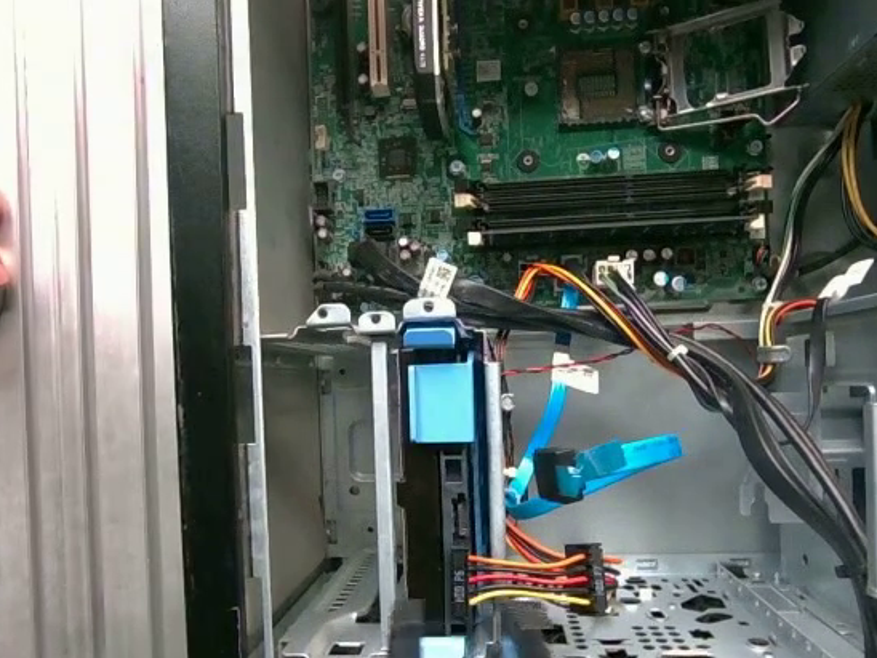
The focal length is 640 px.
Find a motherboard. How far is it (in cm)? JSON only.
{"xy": [498, 132], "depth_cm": 34.6}
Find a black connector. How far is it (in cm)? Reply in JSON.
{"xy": [591, 567], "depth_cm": 21.7}
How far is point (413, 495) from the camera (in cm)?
21.8
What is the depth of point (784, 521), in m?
0.292
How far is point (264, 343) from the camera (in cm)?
22.3
